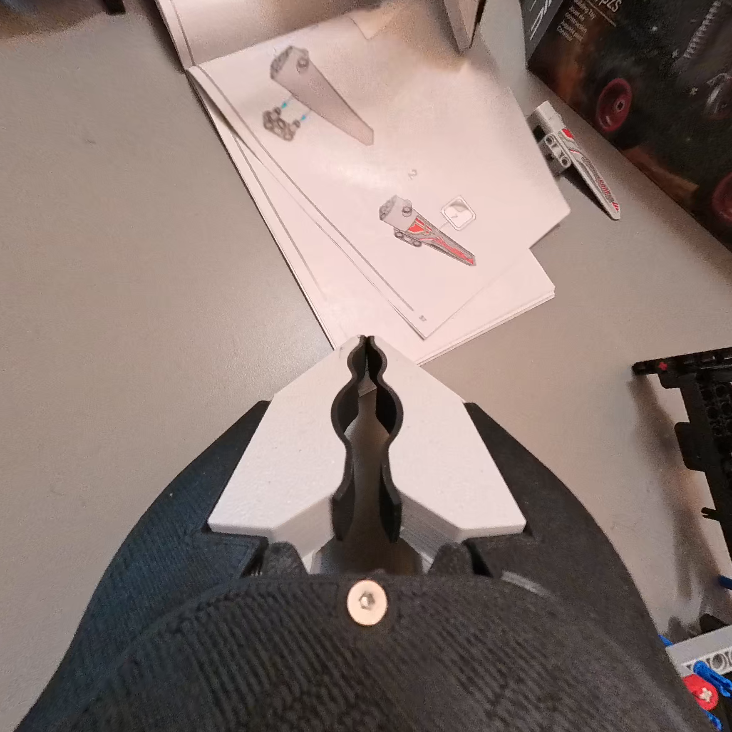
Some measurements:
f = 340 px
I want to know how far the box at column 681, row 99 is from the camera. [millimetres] approx. 198 mm
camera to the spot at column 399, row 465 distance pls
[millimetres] approx. 76 mm
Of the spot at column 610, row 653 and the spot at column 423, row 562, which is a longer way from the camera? the spot at column 423, row 562
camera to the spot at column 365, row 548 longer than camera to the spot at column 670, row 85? no
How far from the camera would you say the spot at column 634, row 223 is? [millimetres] approx. 217 mm
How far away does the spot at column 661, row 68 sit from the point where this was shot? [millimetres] approx. 196 mm
